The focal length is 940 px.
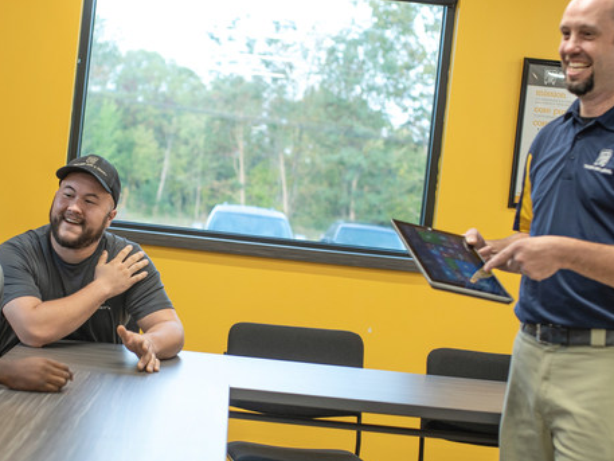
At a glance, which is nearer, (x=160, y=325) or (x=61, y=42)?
(x=160, y=325)

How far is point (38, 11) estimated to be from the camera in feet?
14.7

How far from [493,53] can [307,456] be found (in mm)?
2307

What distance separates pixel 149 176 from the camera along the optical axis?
4.68 meters

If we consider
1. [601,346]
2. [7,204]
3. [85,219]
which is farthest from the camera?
[7,204]

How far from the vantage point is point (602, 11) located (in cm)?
247

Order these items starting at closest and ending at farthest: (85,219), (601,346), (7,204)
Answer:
(601,346) → (85,219) → (7,204)

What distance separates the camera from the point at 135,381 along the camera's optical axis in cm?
247

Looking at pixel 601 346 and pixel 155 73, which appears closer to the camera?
pixel 601 346

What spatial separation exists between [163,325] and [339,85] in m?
2.20

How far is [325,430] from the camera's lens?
4.75m

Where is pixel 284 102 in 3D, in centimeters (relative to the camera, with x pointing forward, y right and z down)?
(475, -12, -64)

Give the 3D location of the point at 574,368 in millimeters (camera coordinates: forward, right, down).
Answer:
(2432, 660, 345)

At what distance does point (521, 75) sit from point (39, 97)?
2.36 meters

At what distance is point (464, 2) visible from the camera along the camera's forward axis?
472cm

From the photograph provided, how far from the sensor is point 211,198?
15.5ft

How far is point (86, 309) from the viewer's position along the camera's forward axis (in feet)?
9.10

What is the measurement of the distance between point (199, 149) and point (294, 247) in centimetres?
69

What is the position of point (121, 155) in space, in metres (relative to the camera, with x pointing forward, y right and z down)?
(4.66, -0.93, -0.38)

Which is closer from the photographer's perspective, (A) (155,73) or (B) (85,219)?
(B) (85,219)

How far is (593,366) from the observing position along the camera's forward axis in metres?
2.41

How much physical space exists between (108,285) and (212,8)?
2263mm

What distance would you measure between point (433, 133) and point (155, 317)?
2.26 metres
